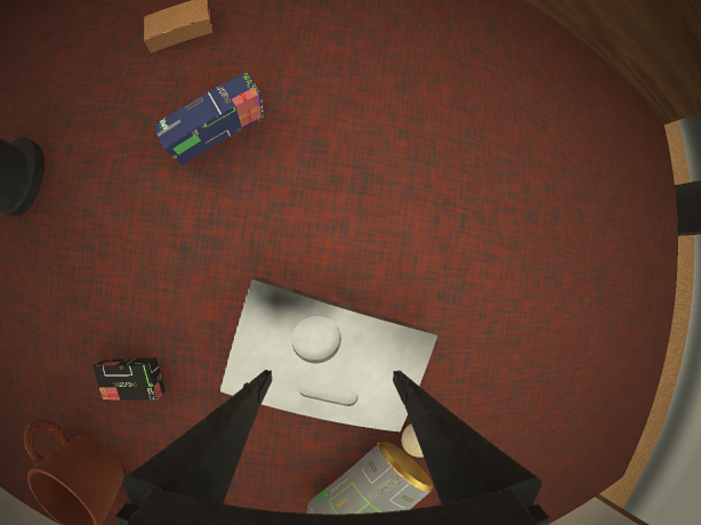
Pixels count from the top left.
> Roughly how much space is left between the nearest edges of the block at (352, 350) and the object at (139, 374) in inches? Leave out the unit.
2.6
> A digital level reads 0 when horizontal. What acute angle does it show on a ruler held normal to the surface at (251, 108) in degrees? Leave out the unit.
0
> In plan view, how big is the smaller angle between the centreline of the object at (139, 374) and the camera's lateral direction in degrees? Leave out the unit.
8
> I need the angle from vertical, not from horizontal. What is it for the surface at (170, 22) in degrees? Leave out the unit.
90
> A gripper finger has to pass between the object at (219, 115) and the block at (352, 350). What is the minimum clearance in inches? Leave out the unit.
4.8
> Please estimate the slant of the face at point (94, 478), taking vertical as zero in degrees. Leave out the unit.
3
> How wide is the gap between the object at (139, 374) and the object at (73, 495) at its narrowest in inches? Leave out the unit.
3.1
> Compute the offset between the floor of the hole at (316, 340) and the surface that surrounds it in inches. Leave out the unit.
0.3
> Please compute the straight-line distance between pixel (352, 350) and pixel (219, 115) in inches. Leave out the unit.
8.4
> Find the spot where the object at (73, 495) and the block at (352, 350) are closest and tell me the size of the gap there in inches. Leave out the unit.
7.3
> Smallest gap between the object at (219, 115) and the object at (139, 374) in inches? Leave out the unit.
7.1
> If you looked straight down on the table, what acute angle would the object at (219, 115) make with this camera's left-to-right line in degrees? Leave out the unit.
32
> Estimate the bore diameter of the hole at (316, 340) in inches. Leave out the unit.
1.5
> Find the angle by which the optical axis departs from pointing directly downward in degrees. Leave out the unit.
12
